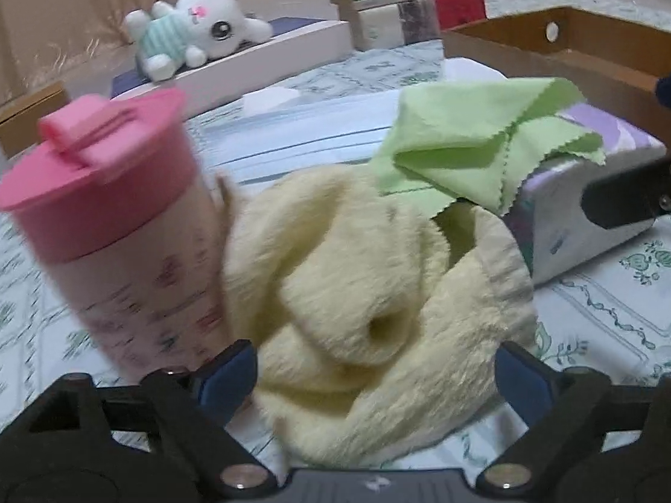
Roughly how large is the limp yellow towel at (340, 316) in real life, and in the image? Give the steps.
Actual span ≈ 12.2 cm
Endpoints: (238, 338), (530, 278)
Span in the image = sqrt((530 - 238)^2 + (338 - 278)^2) = 298 px
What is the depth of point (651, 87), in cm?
41.9
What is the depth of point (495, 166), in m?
0.208
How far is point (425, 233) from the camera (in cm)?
19.0
